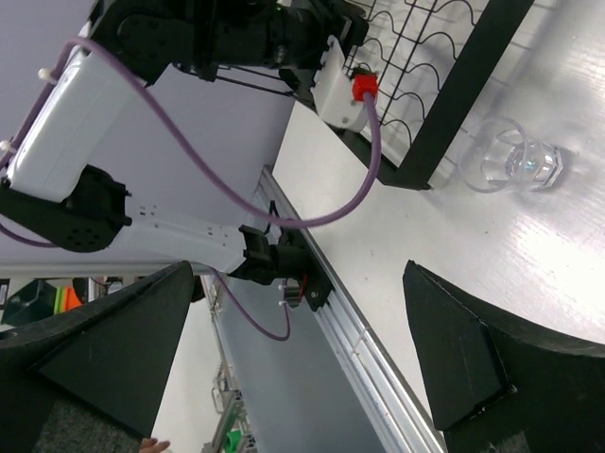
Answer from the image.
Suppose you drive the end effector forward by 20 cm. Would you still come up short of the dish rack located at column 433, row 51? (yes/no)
Yes
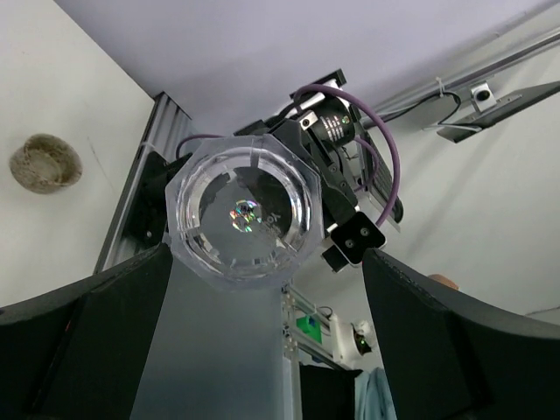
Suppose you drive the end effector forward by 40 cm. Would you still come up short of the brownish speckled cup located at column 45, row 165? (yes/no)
No
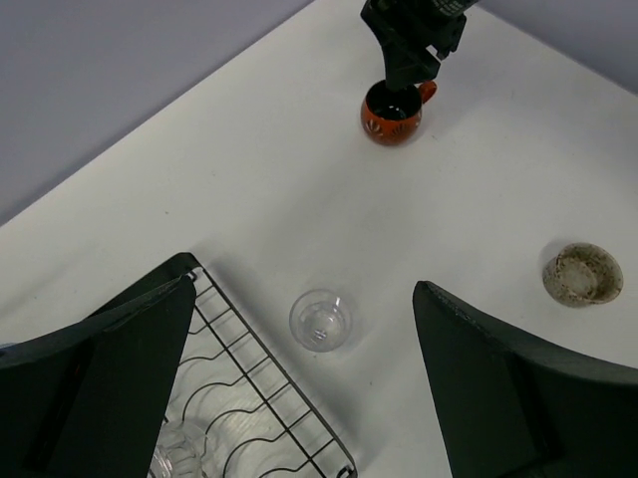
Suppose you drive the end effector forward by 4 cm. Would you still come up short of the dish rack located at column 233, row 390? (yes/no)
Yes
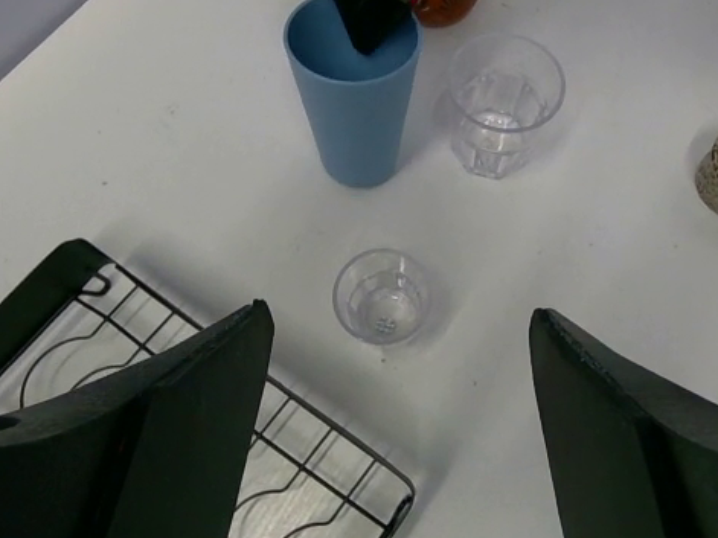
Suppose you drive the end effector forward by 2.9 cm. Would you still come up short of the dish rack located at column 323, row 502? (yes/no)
Yes
